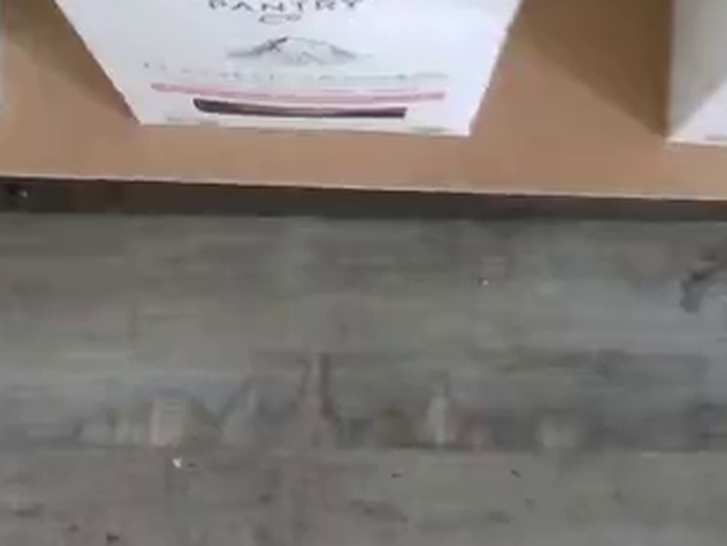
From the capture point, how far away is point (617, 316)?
57.7 centimetres

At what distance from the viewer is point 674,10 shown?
51.7 centimetres

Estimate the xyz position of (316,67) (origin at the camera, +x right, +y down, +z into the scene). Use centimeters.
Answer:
(-1.4, -6.0, 41.6)

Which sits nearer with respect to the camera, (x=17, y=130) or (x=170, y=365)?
(x=17, y=130)

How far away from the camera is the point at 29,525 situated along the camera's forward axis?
0.561 meters

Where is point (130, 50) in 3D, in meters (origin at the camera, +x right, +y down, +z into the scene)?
(-0.067, -0.064, 0.413)

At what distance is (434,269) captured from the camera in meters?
0.579

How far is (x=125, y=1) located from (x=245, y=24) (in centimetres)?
3.2

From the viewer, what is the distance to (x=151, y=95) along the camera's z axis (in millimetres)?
467

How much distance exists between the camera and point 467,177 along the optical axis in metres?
0.515

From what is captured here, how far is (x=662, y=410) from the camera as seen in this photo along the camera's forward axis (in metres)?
0.571

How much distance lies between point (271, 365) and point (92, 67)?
0.453 ft

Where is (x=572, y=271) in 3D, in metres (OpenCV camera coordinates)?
(0.086, 0.000, 0.580)

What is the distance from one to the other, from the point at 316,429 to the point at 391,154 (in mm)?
122

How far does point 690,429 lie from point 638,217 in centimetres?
8.9

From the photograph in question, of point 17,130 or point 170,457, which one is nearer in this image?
point 17,130

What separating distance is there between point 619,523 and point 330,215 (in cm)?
17.1

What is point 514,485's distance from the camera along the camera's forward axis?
565 millimetres

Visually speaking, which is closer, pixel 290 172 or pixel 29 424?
pixel 290 172

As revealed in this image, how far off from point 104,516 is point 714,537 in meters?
0.244

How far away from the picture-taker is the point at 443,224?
0.582 m
